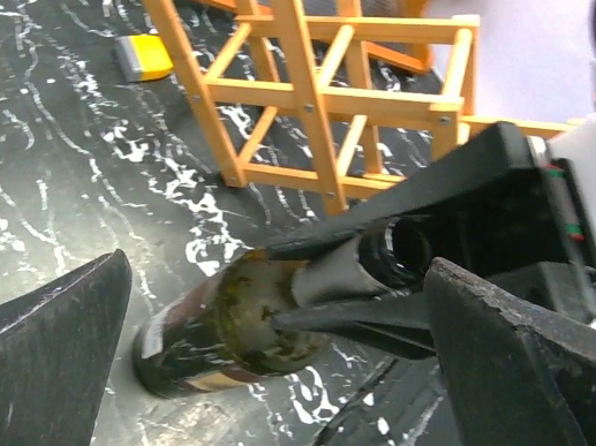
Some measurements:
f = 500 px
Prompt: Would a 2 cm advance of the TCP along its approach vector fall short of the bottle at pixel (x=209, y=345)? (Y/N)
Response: Y

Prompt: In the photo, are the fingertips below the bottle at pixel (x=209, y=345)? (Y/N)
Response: N

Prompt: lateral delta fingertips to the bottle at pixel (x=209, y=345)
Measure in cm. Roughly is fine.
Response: 4 left

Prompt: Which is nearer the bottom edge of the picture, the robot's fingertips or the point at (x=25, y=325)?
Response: the point at (x=25, y=325)

